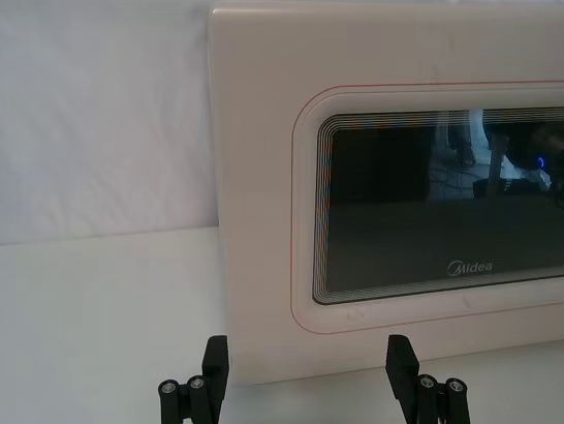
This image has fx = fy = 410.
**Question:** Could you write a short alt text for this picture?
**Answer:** A robot gripper's two black fingers in front of a pale appliance with a dark glass window on a white surface.

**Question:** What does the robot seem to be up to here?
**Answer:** It seems to be facing a closed appliance with its gripper open, perhaps about to interact with it.

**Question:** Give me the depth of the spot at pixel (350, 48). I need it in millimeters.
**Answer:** The depth is 198 millimetres.

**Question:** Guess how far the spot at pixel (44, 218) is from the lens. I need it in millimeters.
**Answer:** It's about 503 millimetres away.

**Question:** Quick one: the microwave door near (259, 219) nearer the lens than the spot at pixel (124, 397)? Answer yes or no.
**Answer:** Yes.

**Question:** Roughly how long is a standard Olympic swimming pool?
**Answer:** 50 metres

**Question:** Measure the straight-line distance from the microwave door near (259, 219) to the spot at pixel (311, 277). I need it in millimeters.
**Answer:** About 54 millimetres, straight-line.

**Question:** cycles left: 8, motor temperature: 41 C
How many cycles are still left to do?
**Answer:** 8 cycles

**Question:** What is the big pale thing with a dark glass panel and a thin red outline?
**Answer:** A microwave oven

